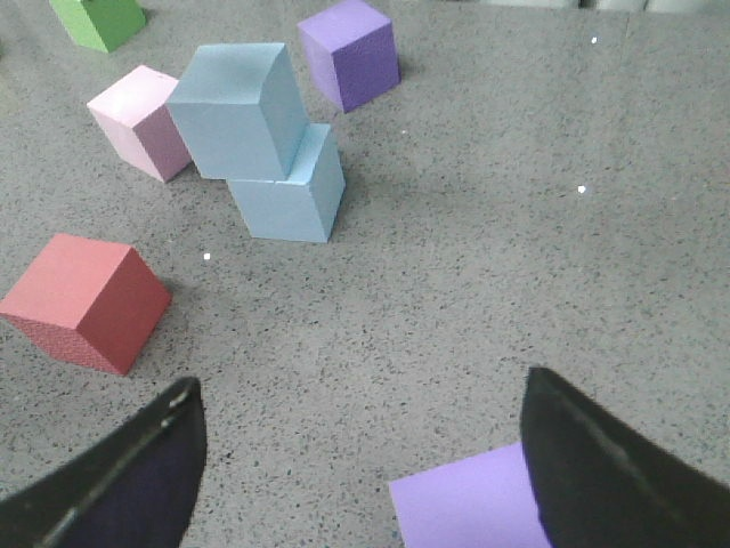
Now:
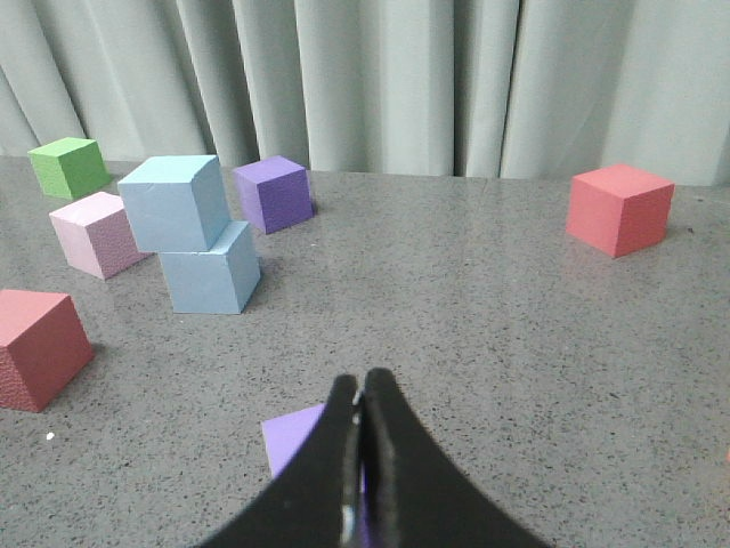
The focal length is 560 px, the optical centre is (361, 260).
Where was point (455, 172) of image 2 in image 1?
[583, 3]
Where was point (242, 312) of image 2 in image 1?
[329, 240]
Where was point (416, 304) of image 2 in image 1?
[544, 234]
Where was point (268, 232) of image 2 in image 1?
[346, 110]
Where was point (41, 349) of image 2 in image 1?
[114, 316]
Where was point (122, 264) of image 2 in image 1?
[181, 161]
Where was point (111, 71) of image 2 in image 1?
out of view
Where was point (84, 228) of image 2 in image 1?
[132, 130]
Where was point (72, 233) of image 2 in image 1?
[118, 130]
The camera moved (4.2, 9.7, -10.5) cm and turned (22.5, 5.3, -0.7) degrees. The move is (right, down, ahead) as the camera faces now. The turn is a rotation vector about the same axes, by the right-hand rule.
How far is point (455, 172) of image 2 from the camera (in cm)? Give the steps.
Match in image 1: (583, 3)
Lens distortion: small
With the camera's turn undone = (583, 3) rotated by (-22.5, -5.3, 0.7) degrees = (509, 245)
Disparity in y = 245 - 172 = 73 px
Pixels from centre = 245 - 260 = -15 px
Depth = (focal length * move down - pixels from centre * move ahead) / disparity = (560 * 9.7 - (-15) * (-10.5)) / 73 = (5432 - 157.5) / 73 = 5274.5 / 73 = 72.3 cm
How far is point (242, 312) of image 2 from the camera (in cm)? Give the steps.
Match in image 1: (329, 240)
Lens distortion: small
With the camera's turn undone = (329, 240) rotated by (-22.5, -5.3, 0.7) degrees = (271, 469)
Disparity in y = 469 - 312 = 157 px
Pixels from centre = 469 - 260 = 209 px
Depth = (focal length * move down - pixels from centre * move ahead) / disparity = (560 * 9.7 - 209 * (-10.5)) / 157 = (5432 - (-2194.5)) / 157 = 7626.5 / 157 = 48.6 cm
